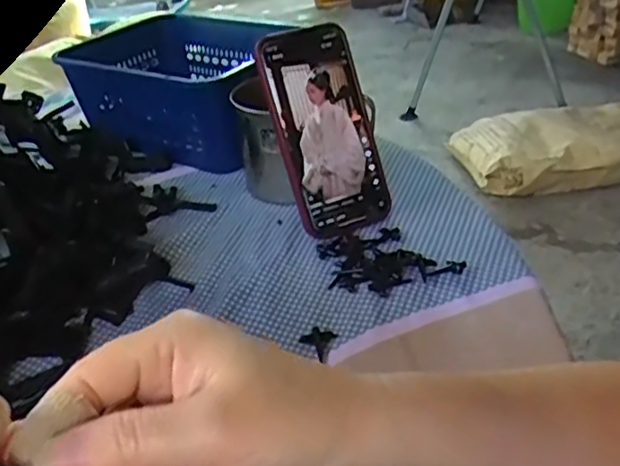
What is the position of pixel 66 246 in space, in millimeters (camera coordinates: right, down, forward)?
(-169, 10, 457)

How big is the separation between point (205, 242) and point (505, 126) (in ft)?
6.27

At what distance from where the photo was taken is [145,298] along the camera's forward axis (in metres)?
0.48

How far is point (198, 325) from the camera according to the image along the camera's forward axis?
0.23m

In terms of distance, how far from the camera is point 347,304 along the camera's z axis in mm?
450

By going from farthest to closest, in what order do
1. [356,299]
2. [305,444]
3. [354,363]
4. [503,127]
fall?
[503,127] → [356,299] → [354,363] → [305,444]

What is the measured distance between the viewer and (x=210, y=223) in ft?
1.83

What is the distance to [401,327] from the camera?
1.377 ft

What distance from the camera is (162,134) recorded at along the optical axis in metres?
0.65

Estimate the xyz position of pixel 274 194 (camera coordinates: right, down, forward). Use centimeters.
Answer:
(-3.1, -3.4, 57.6)

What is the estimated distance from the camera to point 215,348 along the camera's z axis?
222 millimetres

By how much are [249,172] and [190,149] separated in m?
0.08

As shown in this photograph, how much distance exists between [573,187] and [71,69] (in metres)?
1.80

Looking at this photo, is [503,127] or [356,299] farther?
[503,127]

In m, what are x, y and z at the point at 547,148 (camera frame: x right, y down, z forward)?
(0.742, -0.264, 2.046)

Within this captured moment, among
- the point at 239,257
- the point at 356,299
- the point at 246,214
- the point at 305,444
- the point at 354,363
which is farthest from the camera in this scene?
the point at 246,214

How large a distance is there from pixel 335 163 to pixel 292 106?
5.6cm

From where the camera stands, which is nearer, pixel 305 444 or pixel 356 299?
pixel 305 444

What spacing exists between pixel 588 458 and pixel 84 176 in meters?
0.45

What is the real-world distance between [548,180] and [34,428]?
203.3 centimetres

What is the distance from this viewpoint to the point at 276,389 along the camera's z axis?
214 mm

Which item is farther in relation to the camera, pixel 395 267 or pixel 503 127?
pixel 503 127

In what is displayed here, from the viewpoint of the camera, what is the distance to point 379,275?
46.4 centimetres
